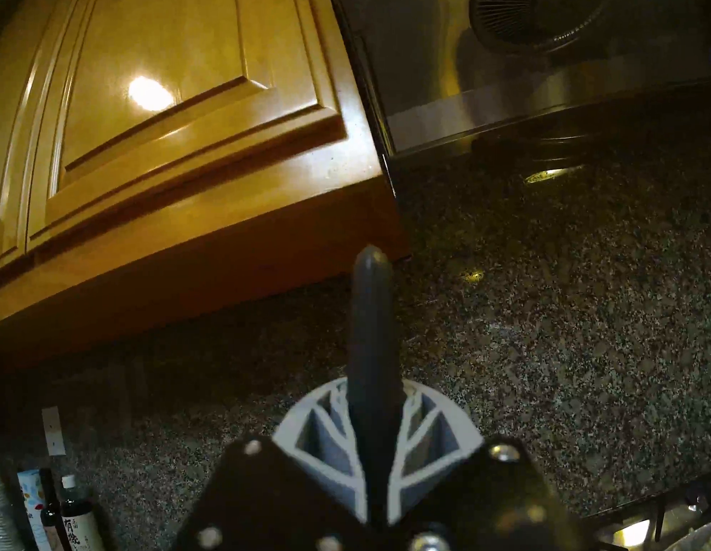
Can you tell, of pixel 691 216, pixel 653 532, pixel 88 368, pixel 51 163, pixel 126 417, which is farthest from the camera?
pixel 88 368

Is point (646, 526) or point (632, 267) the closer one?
point (646, 526)

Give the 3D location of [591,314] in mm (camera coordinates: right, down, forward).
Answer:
(354, 57, 480)

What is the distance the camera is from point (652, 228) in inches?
18.83

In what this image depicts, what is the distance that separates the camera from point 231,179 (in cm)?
33.3

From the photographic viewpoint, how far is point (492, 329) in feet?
1.681

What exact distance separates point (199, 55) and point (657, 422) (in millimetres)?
771

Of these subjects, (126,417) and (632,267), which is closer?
(632,267)

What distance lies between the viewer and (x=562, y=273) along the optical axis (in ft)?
1.648

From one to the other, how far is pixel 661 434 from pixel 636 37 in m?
0.611

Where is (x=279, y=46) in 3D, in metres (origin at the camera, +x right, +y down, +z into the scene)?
(-0.077, -0.226, 0.329)

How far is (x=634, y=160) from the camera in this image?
0.503m

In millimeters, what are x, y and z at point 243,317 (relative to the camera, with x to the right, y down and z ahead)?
(-198, 73, 616)

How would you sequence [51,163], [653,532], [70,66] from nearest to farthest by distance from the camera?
1. [653,532]
2. [51,163]
3. [70,66]

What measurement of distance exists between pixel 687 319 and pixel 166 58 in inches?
31.25

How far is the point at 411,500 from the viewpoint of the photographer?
68mm

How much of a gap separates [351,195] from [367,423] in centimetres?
25.3

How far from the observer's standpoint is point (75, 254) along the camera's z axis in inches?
14.55

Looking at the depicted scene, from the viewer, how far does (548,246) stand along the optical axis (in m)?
0.515

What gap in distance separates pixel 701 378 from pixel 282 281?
671mm

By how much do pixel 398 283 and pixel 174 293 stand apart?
33.2 centimetres

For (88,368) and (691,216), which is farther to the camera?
(88,368)

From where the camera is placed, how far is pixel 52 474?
0.648 metres
